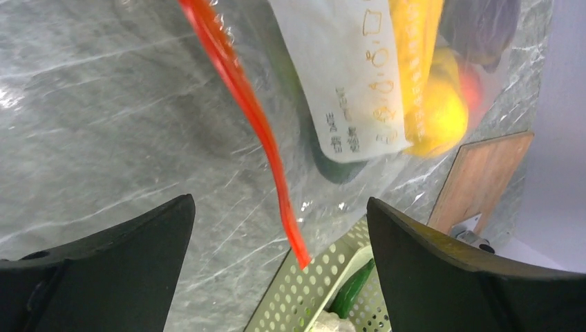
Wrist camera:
- How far must the jaws travel forward to reach the level of the pale green basket at (302, 290) (centimetres)? Number only.
= 2.0
- how far is the pale green basket at (302, 290) off the gripper centerline, left or right (centimetres)? Number only. Use signs: + is right.
= 1.7
- I need to know whether the green cucumber at (343, 303) is less than 50 cm from the hand's fingertips. Write 1 for yes and 0 for no.
= 1
